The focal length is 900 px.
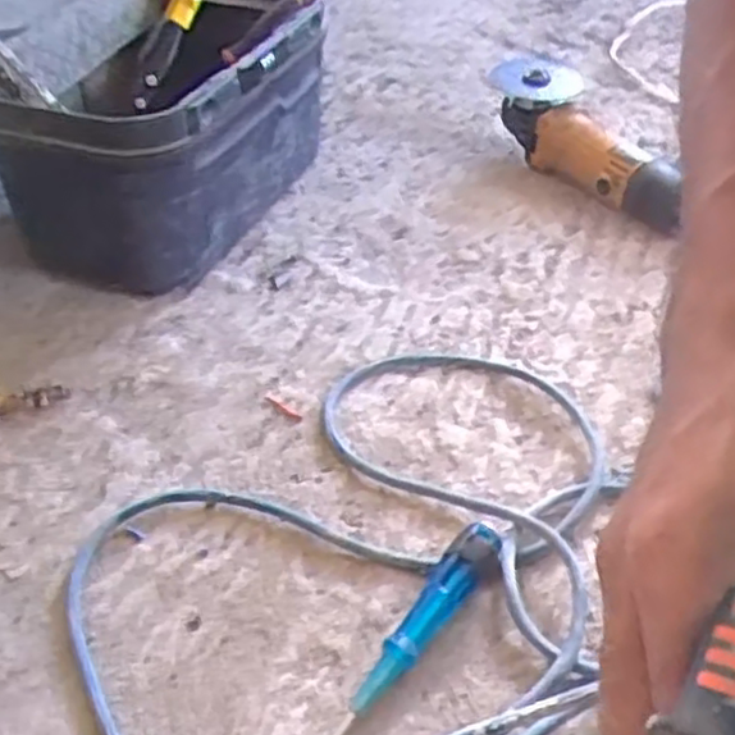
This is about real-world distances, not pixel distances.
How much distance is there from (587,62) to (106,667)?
92.9 cm

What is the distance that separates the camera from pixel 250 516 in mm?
603

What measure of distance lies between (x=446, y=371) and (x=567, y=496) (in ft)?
0.503

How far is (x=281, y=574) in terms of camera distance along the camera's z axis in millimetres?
572

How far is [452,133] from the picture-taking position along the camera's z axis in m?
1.005

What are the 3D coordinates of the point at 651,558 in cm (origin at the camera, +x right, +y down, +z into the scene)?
(7.9, 5.3, 24.9)

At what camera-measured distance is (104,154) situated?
683 mm

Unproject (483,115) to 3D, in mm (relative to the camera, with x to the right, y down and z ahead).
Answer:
(133, -289, 1039)

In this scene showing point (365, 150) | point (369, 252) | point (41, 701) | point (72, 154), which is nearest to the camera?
point (41, 701)

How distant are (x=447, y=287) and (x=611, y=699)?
56.6 cm

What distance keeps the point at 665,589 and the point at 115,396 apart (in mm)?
522

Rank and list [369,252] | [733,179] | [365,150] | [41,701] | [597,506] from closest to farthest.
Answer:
[733,179]
[41,701]
[597,506]
[369,252]
[365,150]

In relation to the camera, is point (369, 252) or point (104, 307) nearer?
point (104, 307)

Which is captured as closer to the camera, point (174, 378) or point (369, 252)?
point (174, 378)

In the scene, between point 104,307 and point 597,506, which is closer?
point 597,506

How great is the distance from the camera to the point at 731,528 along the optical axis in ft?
0.800

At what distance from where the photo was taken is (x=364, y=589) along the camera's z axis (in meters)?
0.563

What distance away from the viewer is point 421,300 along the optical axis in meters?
0.793

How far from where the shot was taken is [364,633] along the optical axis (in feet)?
1.765

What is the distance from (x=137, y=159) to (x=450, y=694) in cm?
44.8

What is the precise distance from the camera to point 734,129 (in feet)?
1.014

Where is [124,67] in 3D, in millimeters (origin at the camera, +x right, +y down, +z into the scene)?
(-229, -283, 845)

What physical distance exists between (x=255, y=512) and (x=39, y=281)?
13.12 inches
